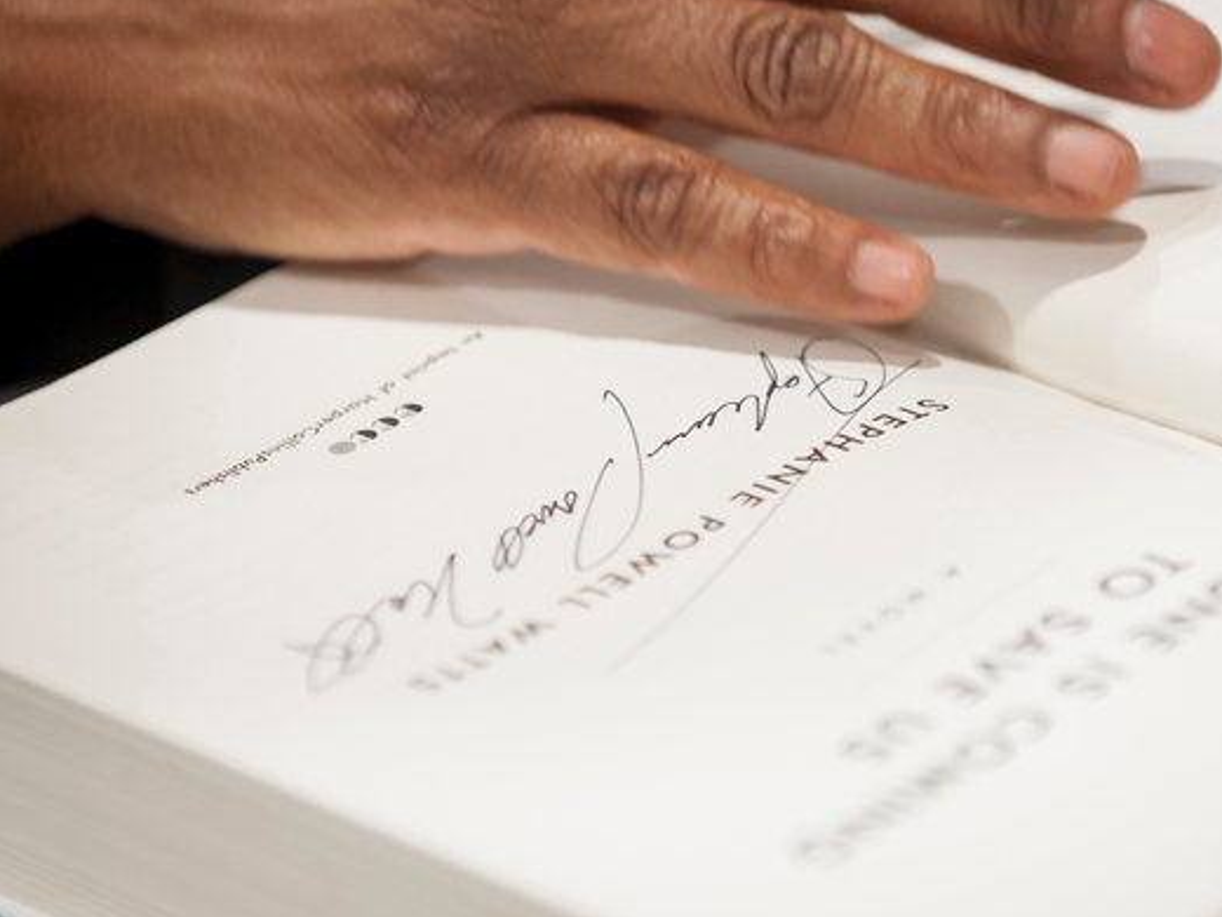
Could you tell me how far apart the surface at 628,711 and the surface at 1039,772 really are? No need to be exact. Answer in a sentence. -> They're about 2 inches apart.
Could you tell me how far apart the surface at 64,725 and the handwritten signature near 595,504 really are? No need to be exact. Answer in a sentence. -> They're about 3 inches apart.
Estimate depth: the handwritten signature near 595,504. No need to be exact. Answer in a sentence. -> That's 14 inches.
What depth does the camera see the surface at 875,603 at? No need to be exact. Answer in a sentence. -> It's roughly 13 inches from the lens.
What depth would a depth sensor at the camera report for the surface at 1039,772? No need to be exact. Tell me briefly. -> Looks like 12 inches.
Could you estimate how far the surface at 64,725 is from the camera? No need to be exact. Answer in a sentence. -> That's 13 inches.
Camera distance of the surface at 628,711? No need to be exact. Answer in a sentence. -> The depth is 13 inches.
